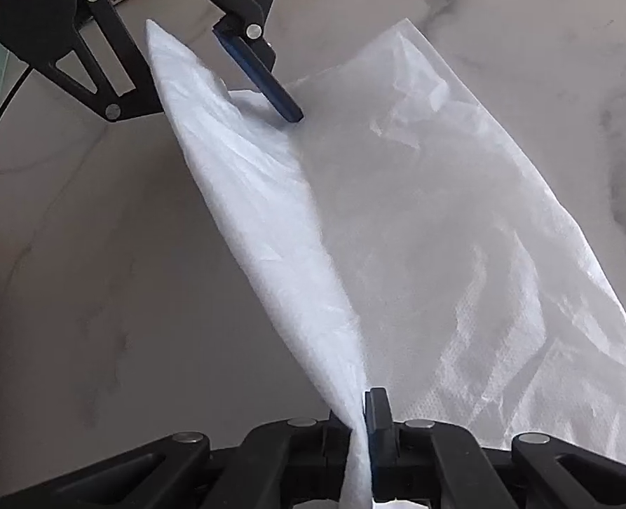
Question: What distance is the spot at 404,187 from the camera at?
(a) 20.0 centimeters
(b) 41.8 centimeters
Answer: (a) 20.0 centimeters

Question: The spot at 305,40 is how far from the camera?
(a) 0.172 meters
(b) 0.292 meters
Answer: (b) 0.292 meters

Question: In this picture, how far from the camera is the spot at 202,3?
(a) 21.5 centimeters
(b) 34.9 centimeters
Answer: (b) 34.9 centimeters

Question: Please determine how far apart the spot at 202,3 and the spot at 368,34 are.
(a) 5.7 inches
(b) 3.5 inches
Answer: (a) 5.7 inches

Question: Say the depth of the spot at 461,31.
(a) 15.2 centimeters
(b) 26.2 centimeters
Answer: (b) 26.2 centimeters

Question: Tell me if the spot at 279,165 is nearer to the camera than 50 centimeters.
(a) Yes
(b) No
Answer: (a) Yes

